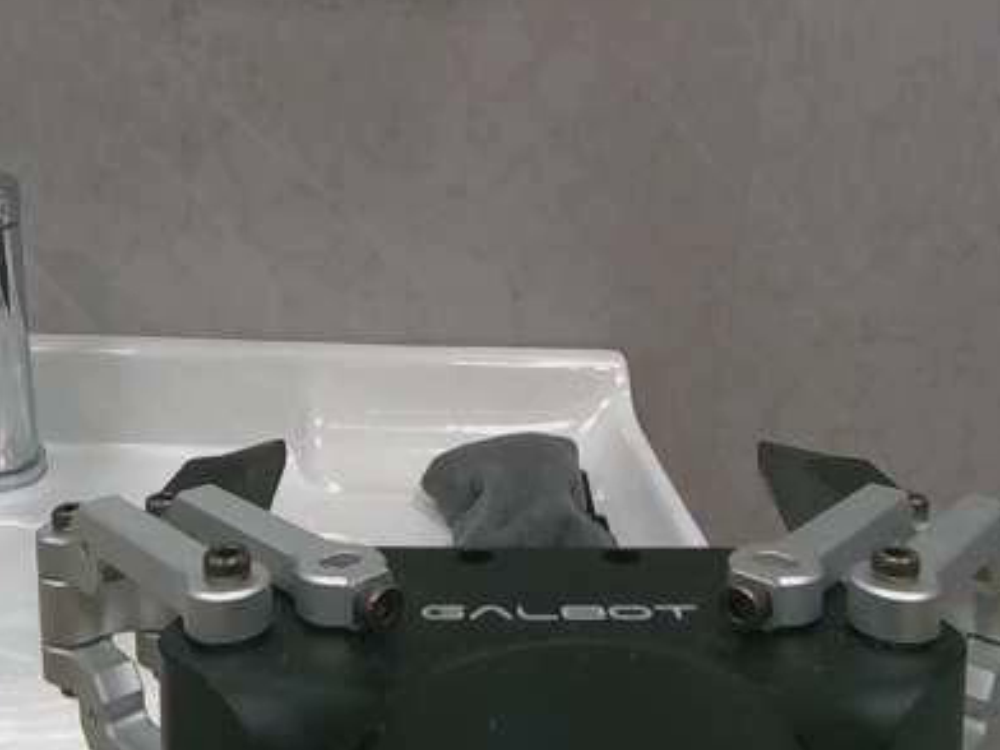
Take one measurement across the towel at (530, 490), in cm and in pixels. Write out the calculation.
Real span ≈ 9.8 cm
Opposite edges: (424, 492), (590, 489)
Span in pixels = √((590 − 424)² + (492 − 489)²) = 166 px
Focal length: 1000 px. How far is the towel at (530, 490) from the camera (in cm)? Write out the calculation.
Distance = focal length × real span ÷ span in pixels = 1000 × 9.8 ÷ 166 = 59.0 cm
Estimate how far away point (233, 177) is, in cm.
65.5
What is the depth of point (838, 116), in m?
0.690
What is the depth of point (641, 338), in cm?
71.6
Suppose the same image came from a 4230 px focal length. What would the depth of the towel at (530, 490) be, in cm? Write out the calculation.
Distance = focal length × real span ÷ span in pixels = 4230 × 9.8 ÷ 166 = 249.7 cm
